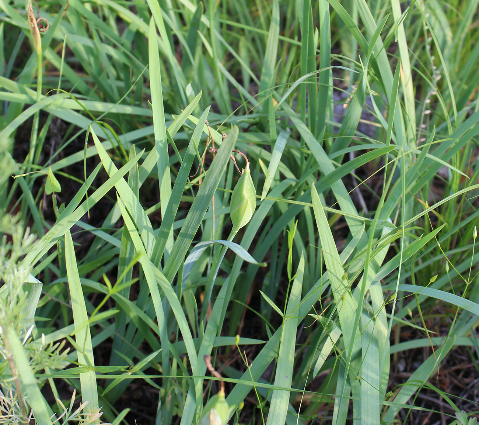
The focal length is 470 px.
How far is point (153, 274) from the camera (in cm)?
34.0
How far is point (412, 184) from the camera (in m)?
0.409
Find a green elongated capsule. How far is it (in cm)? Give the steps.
Location: (243, 200)
Opposite edges: (237, 231), (248, 162)
Apparent size = sqrt((248 - 237)**2 + (231 - 162)**2) = 70 px
Physical size ~ 4.6 cm
Distance = focal length * physical size / apparent size = 470 * 4.6 / 70 = 30.9 cm
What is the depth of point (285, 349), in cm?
33.9
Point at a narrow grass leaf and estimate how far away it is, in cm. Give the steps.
Location: (79, 322)
Opposite edges: (67, 230), (93, 410)
Apparent size = sqrt((93 - 67)**2 + (410 - 230)**2) = 182 px
Physical size ~ 12.7 cm
Distance = focal length * physical size / apparent size = 470 * 12.7 / 182 = 32.8 cm
